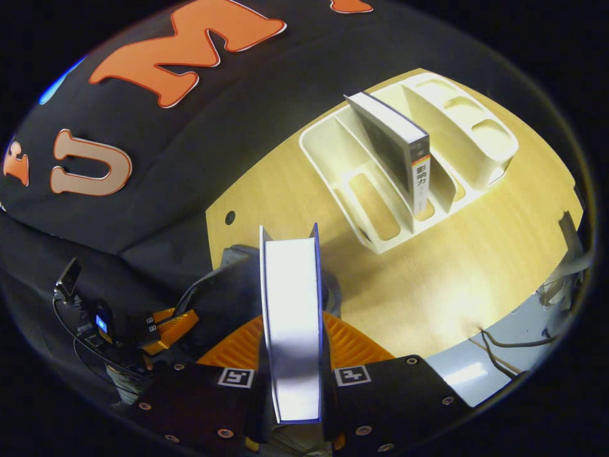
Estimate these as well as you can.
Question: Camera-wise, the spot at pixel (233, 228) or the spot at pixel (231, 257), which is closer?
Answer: The spot at pixel (231, 257).

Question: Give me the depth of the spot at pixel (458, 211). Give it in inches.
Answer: Approximately 12.0 inches.

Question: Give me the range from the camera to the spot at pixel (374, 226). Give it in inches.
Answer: Approximately 15.3 inches.

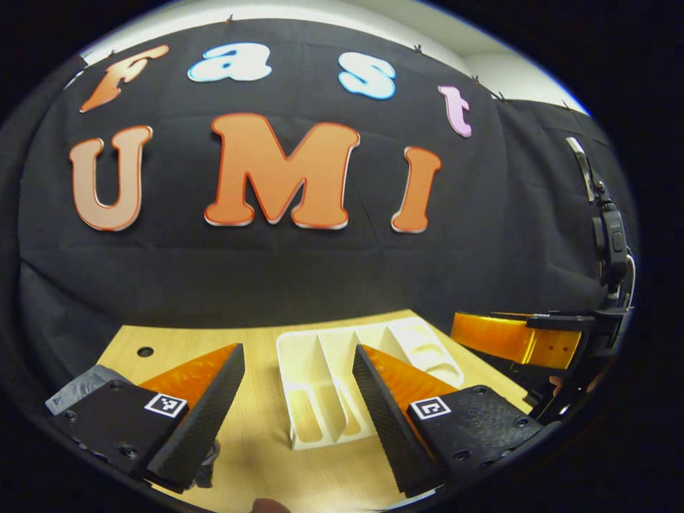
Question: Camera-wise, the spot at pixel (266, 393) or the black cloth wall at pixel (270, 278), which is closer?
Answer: The spot at pixel (266, 393).

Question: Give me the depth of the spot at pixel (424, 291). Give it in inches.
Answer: Approximately 35.9 inches.

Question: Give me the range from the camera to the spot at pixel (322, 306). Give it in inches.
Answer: Approximately 29.5 inches.

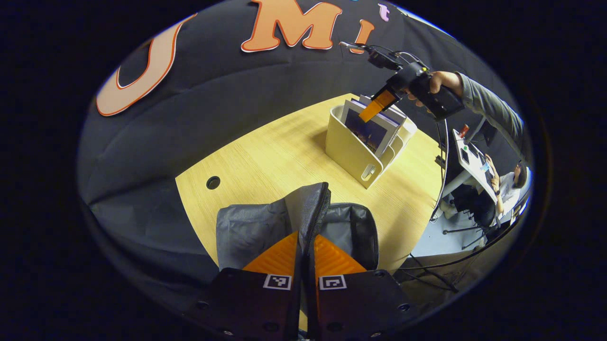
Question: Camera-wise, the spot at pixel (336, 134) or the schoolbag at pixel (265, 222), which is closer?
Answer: The schoolbag at pixel (265, 222).

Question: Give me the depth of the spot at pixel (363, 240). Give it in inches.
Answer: Approximately 12.5 inches.

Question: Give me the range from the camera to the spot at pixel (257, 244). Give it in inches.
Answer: Approximately 12.6 inches.

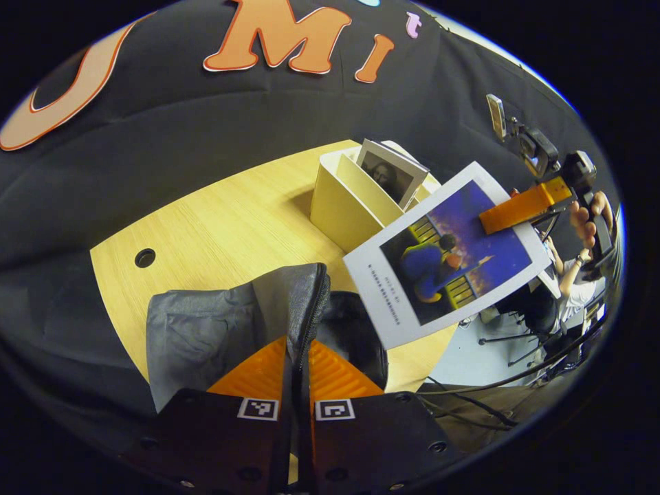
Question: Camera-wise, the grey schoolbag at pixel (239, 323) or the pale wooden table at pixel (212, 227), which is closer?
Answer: The grey schoolbag.

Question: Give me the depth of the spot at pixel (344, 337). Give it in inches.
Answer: Approximately 14.1 inches.

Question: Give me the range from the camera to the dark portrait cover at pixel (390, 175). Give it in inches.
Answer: Approximately 18.6 inches.

